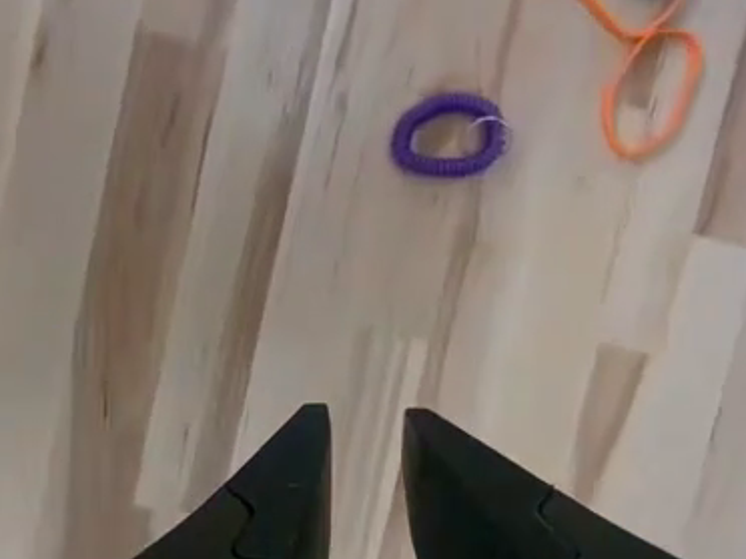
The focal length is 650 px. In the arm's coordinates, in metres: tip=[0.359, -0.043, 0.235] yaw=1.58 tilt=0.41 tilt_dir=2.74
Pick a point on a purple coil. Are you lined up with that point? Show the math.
Purple coil: pixel (454, 105)
Where the gripper would land: (257, 380)
Offset right in the picture ≈ 0.098 m
Offset up in the picture ≈ 0.139 m
Picture right, in the arm's axes = (cos(yaw), sin(yaw)) = (cos(1.58), sin(1.58)) = (-0.009, 1.000)
Picture up, in the arm's axes = (-sin(yaw), cos(yaw)) = (-1.000, -0.009)
Move = offset right · picture right + offset up · picture up = 0.098 · (-0.009, 1.000) + 0.139 · (-1.000, -0.009) = (-0.140, 0.097) m
Goal = tip + move = (0.359, -0.043) + (-0.140, 0.097) = (0.219, 0.054) m
Distance to move = √((-0.140)² + 0.097²) = 0.170 m
Lined up (within 0.02 m)? 0.170 ≥ 0.02, so no
